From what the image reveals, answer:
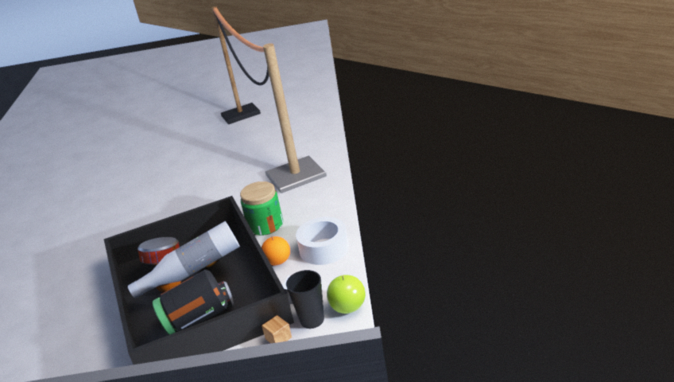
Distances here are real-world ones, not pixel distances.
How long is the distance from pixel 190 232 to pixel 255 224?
0.526ft

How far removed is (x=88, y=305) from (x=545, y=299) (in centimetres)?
175.0

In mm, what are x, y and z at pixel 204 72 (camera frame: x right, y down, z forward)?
(-468, -417, 2534)

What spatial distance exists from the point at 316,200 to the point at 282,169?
0.547 feet

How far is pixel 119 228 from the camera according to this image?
1756 millimetres

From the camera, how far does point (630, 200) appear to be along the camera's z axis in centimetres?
310.2

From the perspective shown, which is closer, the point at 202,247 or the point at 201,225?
the point at 202,247

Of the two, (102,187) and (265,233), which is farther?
(102,187)

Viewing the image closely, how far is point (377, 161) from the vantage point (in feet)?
12.13

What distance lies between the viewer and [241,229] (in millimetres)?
1641

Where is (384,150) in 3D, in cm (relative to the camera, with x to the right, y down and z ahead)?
(25.0, -21.2, 378.5)

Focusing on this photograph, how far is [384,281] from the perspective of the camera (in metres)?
2.90

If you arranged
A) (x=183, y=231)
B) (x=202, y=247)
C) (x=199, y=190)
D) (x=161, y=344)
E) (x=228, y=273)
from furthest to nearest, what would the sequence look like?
(x=199, y=190), (x=183, y=231), (x=228, y=273), (x=202, y=247), (x=161, y=344)

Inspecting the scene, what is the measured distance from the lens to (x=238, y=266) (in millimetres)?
1552

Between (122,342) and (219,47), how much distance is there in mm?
1570

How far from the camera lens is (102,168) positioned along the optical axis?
203.9 centimetres

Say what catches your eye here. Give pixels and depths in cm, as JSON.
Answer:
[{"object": "cup", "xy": [307, 300], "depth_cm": 131.0}, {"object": "can", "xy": [156, 249], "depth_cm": 148.5}]

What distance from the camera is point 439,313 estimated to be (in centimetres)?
269.5
